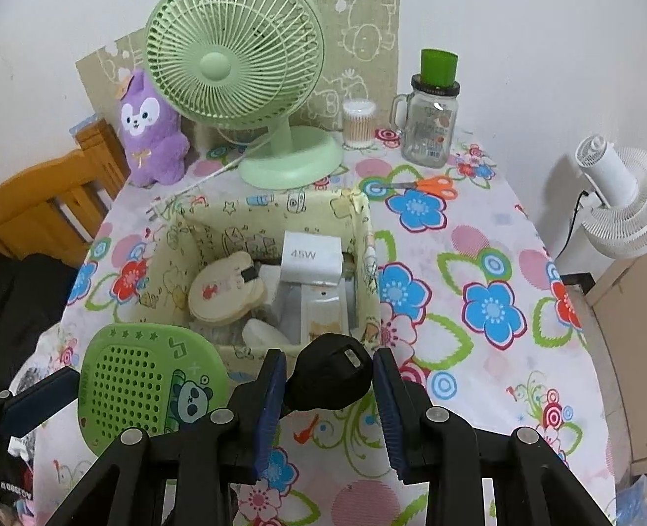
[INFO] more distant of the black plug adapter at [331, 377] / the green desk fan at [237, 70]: The green desk fan
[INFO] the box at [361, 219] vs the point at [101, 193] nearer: The box at [361, 219]
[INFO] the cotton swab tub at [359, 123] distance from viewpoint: 46.3 cm
